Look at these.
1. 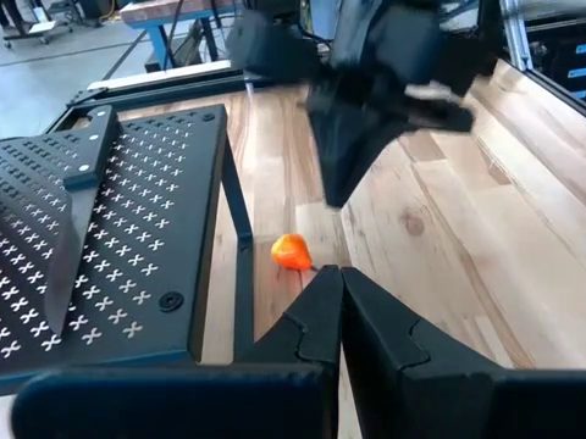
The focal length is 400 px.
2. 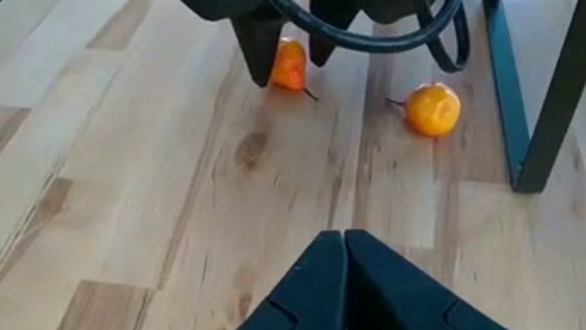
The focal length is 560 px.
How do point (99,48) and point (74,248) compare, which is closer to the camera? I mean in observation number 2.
point (74,248)

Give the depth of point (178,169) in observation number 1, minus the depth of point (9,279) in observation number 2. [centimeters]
-4.8

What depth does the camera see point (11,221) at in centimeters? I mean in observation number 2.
30.7

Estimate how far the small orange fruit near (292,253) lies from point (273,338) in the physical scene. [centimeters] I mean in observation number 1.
26.7

